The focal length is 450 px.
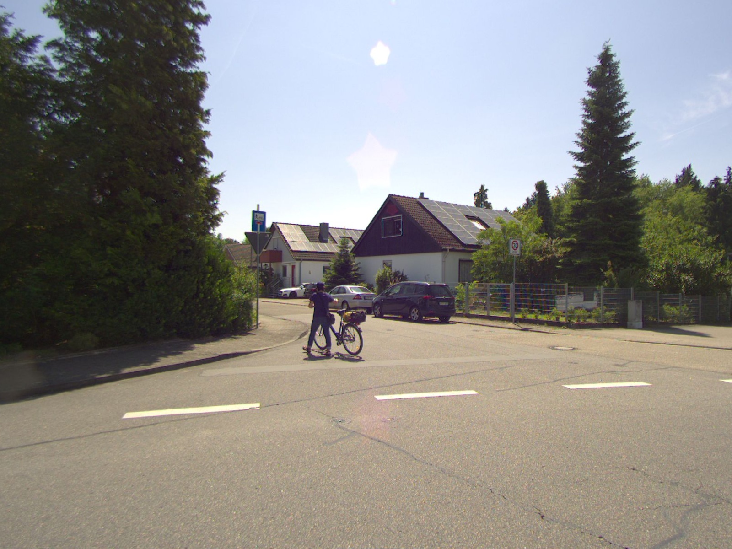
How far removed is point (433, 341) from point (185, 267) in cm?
618

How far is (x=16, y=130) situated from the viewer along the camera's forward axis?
8.87m

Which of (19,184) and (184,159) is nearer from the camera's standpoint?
(19,184)

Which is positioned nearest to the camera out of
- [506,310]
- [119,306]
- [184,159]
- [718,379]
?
[718,379]

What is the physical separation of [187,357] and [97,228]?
351 centimetres

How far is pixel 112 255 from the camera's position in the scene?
9.34 meters

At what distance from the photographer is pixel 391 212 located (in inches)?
1202

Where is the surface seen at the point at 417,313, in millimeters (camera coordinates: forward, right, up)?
(18528, 2162, -1535)

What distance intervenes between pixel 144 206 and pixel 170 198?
1.85 ft

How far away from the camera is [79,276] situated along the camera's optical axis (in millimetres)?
9777

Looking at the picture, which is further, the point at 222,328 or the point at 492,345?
the point at 222,328

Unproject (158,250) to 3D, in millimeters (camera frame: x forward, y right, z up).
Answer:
(9928, -4434, 504)

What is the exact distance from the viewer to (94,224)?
979 cm

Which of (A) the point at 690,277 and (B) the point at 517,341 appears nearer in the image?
(B) the point at 517,341

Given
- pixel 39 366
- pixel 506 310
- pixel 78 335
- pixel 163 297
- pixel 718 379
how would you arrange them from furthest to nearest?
1. pixel 506 310
2. pixel 163 297
3. pixel 78 335
4. pixel 39 366
5. pixel 718 379

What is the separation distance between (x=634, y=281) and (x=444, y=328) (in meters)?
12.6

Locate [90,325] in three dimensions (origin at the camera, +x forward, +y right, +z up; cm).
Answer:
(915, -538, -98)

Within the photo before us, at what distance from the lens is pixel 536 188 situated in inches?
1967

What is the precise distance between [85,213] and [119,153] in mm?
1434

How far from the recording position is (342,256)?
108ft

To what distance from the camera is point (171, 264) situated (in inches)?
412

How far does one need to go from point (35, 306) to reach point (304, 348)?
526cm

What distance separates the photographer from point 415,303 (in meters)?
18.6
